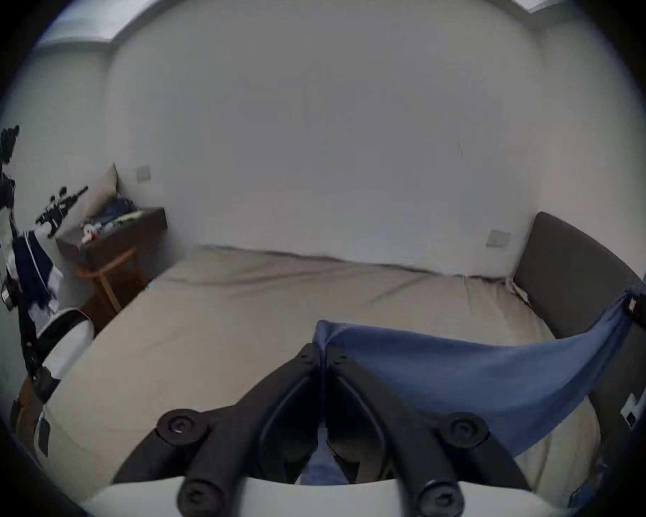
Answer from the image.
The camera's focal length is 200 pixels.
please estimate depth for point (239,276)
~841 millimetres.
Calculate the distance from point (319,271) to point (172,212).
~999 millimetres.
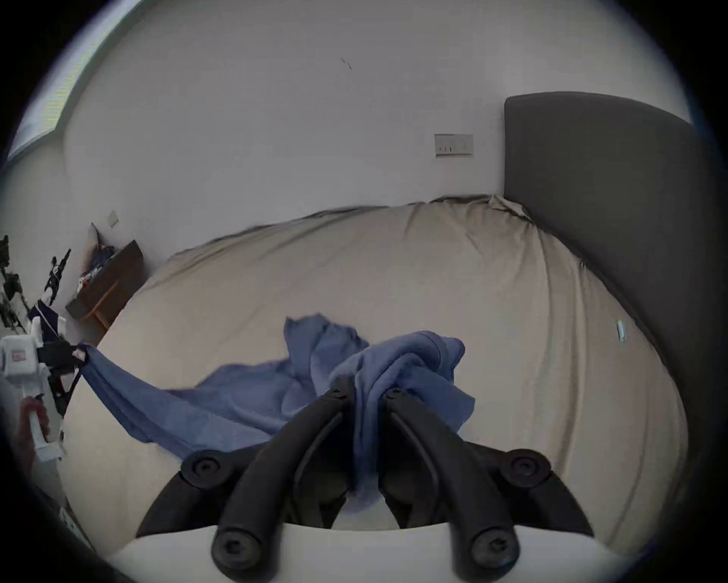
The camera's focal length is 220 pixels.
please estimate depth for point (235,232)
~964 millimetres.
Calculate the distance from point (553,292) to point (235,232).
~1280 millimetres.
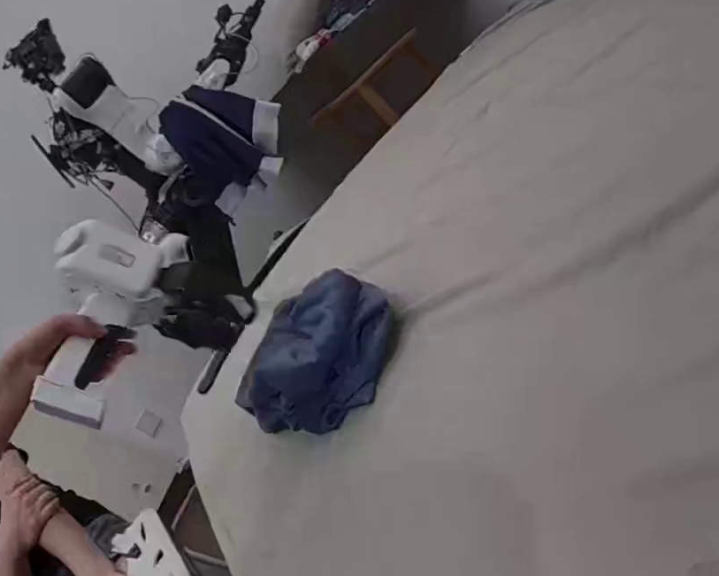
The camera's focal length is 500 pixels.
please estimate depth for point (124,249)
~494 millimetres.
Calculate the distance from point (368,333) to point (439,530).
~201 millimetres.
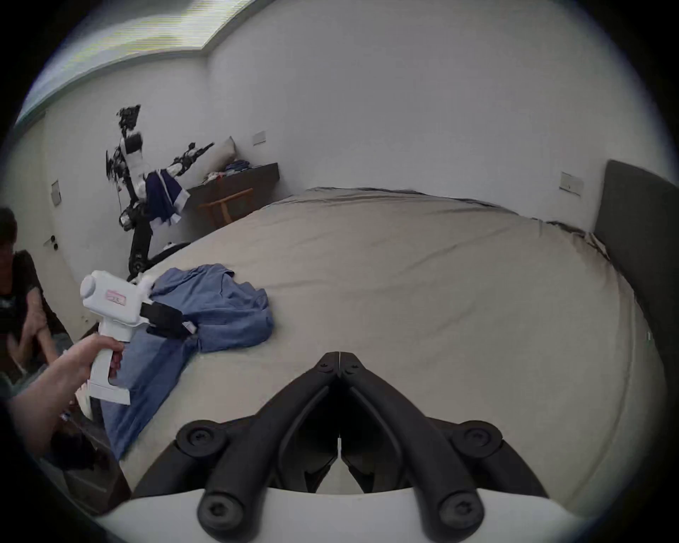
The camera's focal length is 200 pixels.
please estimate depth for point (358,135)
~1039 millimetres.
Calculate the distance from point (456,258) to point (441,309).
~206 millimetres.
